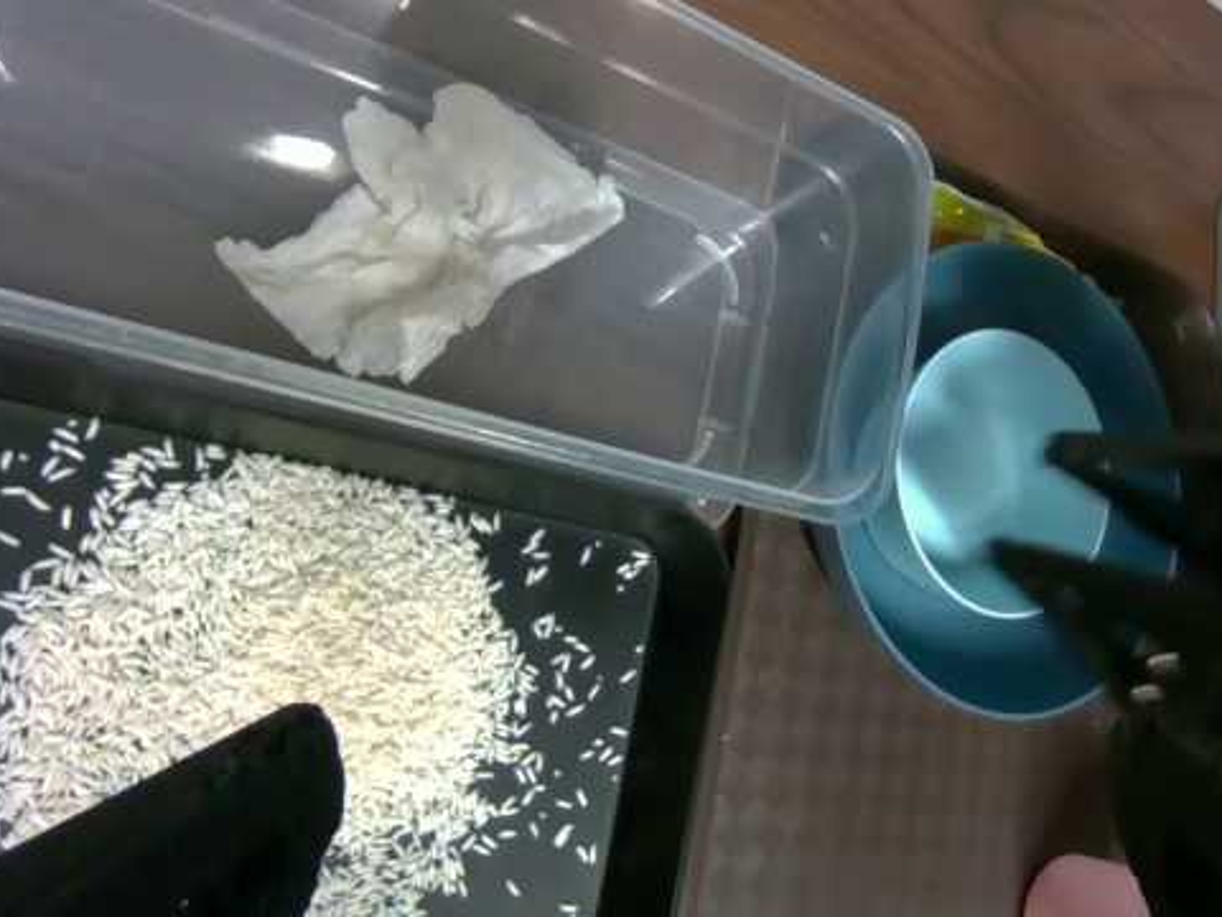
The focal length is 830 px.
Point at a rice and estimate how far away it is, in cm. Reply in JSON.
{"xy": [268, 587], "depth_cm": 25.8}
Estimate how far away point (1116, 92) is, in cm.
48.2
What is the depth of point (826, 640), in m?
0.355
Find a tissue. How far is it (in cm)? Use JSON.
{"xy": [477, 205], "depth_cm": 27.2}
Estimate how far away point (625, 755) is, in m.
0.308
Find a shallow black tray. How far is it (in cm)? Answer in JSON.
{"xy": [148, 403], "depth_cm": 24.6}
